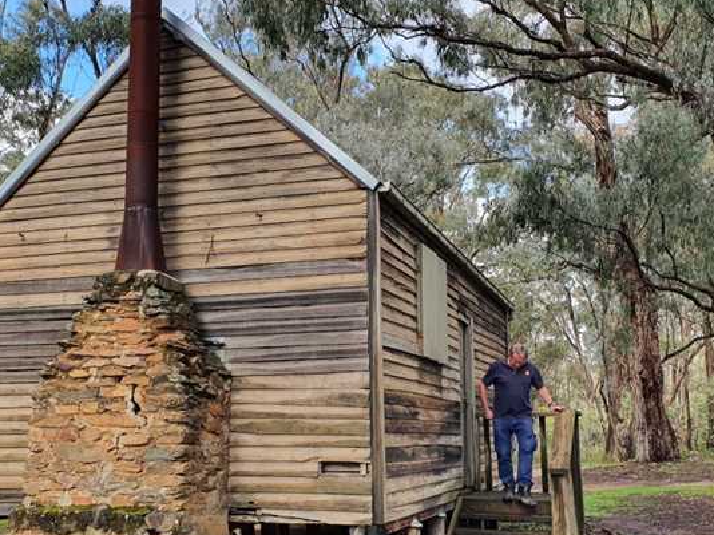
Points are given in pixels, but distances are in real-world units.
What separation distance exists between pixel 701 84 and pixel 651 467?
17340mm

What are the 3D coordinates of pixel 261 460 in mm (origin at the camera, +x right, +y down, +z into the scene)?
(-1054, 2124, 9570)

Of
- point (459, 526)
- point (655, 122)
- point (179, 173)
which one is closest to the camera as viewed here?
point (179, 173)

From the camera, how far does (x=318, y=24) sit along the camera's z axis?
15.8m

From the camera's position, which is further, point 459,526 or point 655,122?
point 655,122

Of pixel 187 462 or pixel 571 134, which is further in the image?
pixel 571 134

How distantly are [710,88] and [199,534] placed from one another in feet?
31.7

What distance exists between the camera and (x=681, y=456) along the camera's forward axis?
98.2 feet

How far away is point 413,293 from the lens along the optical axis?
11.1 metres

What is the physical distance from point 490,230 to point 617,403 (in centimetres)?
1684

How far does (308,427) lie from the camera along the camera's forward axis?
9.46 meters

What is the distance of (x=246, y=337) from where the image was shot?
32.4ft

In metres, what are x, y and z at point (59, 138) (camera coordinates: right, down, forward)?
(-3.72, -1.61, 10.79)

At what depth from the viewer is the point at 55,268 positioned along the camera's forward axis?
10637 millimetres

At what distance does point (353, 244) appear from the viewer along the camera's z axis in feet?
31.5

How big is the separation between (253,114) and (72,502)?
4.70 m

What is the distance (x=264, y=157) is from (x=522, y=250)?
22.4 m

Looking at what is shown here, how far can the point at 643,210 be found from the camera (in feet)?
61.8

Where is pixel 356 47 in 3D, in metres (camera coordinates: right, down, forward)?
(-0.02, -4.09, 16.33)

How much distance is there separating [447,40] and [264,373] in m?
8.32

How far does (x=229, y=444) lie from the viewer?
31.7 feet

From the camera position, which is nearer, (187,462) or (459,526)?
(187,462)

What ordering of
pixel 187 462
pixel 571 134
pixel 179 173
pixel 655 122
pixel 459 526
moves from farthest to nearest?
pixel 571 134
pixel 655 122
pixel 459 526
pixel 179 173
pixel 187 462
